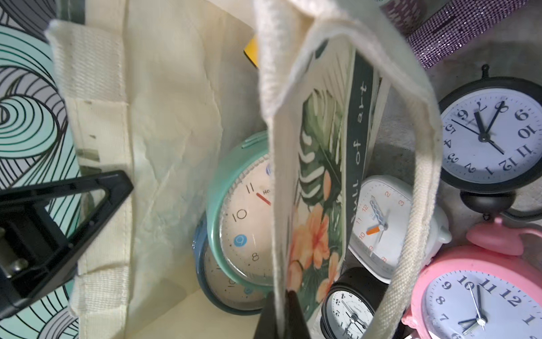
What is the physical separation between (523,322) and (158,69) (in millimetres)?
333

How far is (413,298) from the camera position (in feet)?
0.693

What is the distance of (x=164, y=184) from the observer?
0.196 m

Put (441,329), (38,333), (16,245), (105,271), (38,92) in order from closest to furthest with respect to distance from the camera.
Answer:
1. (16,245)
2. (105,271)
3. (441,329)
4. (38,92)
5. (38,333)

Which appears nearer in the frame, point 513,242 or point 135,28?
point 135,28

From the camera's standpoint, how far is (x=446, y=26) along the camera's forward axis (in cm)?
20.1

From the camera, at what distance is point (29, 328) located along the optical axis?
0.432 m

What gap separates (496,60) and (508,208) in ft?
0.405

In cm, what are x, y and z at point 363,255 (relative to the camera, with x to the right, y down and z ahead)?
(10.4, 9.0, 25.0)

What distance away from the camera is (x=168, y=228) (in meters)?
0.211

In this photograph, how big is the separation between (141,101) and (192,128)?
47mm

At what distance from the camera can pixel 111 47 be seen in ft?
0.486

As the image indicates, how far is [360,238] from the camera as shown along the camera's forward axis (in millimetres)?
255

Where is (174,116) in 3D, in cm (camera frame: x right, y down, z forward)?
(-8.0, -4.1, 19.2)

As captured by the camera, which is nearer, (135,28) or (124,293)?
(135,28)

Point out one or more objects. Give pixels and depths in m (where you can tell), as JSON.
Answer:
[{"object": "blue clock", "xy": [221, 288]}, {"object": "white clock", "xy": [384, 226], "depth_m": 0.233}]

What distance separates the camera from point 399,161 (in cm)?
25.7

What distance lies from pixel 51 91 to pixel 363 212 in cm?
50.3
